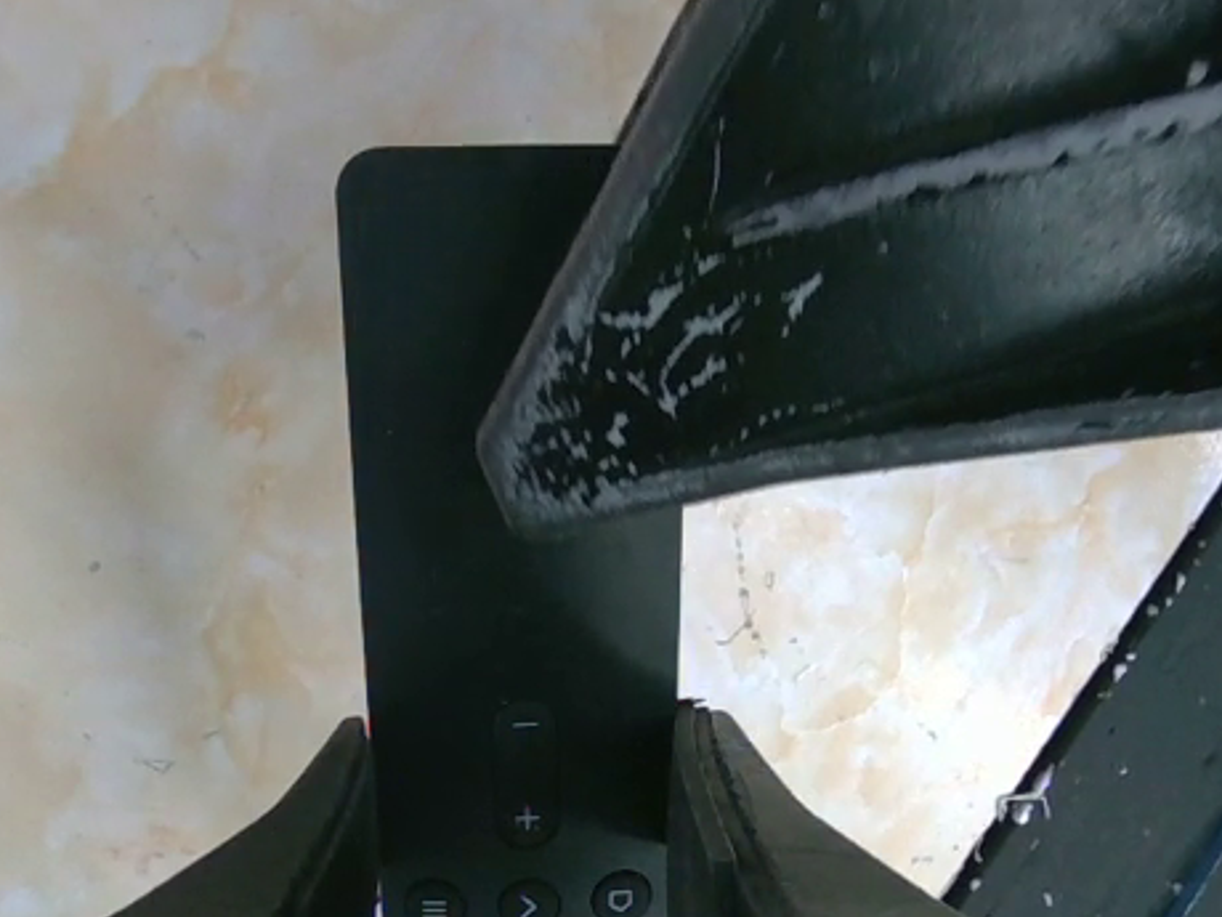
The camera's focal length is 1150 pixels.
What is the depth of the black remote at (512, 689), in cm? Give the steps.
Physical size ≈ 3.7 cm
Edges: (367, 698), (674, 679)
Apparent size = √((674 − 367)² + (698 − 679)²) = 308 px
Distance from the camera = focal length × physical size / apparent size = 1150 × 3.7 / 308 = 13.8 cm
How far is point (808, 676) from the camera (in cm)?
27.2
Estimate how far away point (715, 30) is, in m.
0.093
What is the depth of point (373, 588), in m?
0.135
